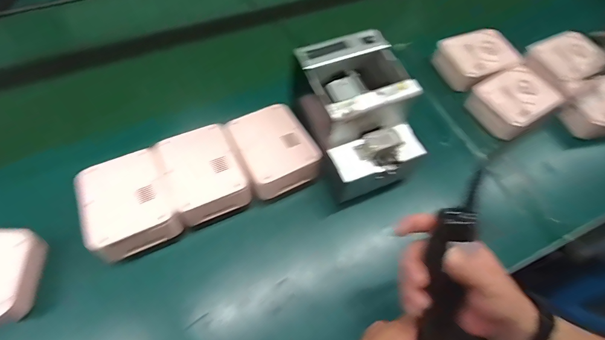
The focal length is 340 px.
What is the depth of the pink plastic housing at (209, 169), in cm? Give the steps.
Opposite edges: (186, 132), (219, 216)
Real size ≈ 12.8 cm
Size in the image = √((219 − 186)² + (216 − 132)²) = 90 px
Distance = focal length × real size ÷ size in the image = 340 × 12.8 ÷ 90 = 48.4 cm
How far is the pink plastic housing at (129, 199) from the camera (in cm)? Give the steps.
Opposite edges: (81, 233), (169, 196)
Real size ≈ 12.6 cm
Size in the image = √((169 − 81)² + (233 − 196)²) = 95 px
Distance = focal length × real size ÷ size in the image = 340 × 12.6 ÷ 95 = 45.1 cm
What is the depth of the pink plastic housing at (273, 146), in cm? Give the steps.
Opposite edges: (256, 110), (294, 188)
Real size ≈ 12.8 cm
Size in the image = √((294 − 256)² + (188 − 110)²) = 87 px
Distance = focal length × real size ÷ size in the image = 340 × 12.8 ÷ 87 = 50.0 cm
